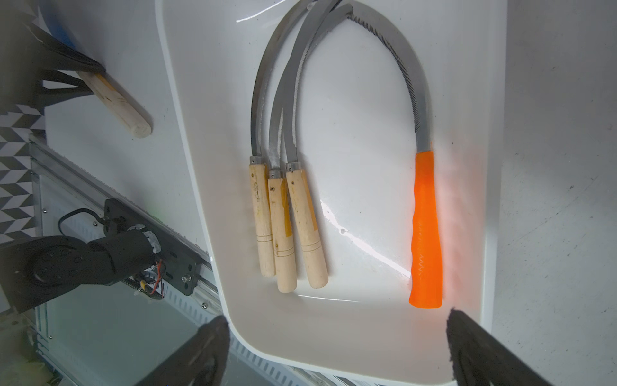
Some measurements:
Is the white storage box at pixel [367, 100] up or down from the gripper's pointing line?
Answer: Up.
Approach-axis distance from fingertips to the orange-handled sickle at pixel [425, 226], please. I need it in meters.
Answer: Around 0.11 m.
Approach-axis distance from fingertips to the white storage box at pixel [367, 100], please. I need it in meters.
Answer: Around 0.16 m.
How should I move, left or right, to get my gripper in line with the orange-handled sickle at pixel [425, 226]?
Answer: Right.
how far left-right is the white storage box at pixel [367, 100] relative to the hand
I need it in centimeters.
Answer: Right: 4 cm.
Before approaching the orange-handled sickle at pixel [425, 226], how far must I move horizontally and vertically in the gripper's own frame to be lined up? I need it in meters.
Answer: Right: 0.09 m, down: 0.02 m.
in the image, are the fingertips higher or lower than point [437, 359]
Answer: Higher.
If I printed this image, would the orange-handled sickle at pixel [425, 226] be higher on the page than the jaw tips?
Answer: Yes.
